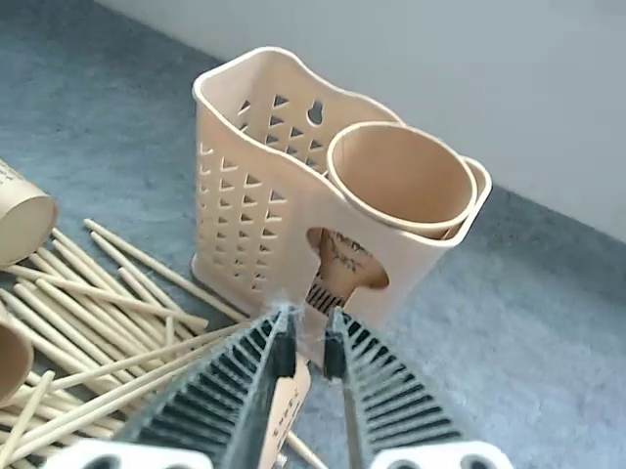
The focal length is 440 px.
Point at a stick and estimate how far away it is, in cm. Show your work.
Pixel: (174, 277)
Edges: (86, 226), (243, 320)
Apparent span = sqrt((243 - 86)**2 + (320 - 226)**2) = 183 px
Real span ~ 13.8 cm
Distance from the camera = focal length * real span / apparent span = 440 * 13.8 / 183 = 33.2 cm
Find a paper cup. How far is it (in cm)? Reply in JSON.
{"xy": [26, 210], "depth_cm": 27.3}
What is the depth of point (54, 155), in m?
0.364
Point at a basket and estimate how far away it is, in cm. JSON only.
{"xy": [270, 116], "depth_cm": 28.5}
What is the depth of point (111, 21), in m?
0.504
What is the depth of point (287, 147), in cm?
29.7
